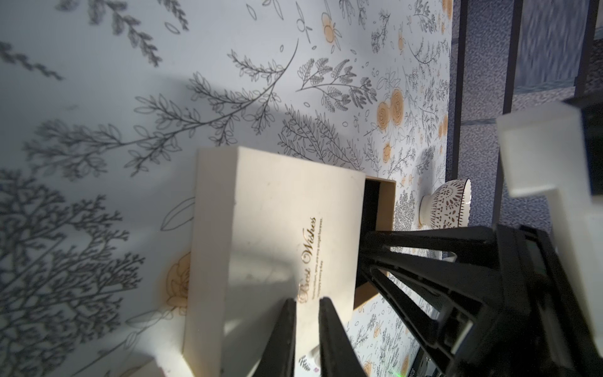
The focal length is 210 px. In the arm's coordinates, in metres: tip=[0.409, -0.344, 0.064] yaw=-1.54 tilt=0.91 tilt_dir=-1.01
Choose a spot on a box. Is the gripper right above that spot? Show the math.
Box: at (279, 207)
Spot straight below the gripper: (297, 303)
Gap right in the image: about -0.013 m
Gap up in the image: about 0.043 m
Image right, in the arm's axes = (cos(yaw), sin(yaw)) = (cos(-1.54), sin(-1.54)) = (0.031, -1.000)
Image up, in the arm's axes = (-sin(yaw), cos(yaw)) = (1.000, 0.031)
Move = gap right * image right + gap up * image up = -0.013 * (0.031, -1.000) + 0.043 * (1.000, 0.031) = (0.043, 0.014) m
Goal = tip + move = (0.409, -0.344) + (0.043, 0.014) = (0.452, -0.330) m
Length of the move = sqrt(0.043^2 + 0.014^2) = 0.045 m
Lined up (within 0.02 m)? 0.045 >= 0.02, so no
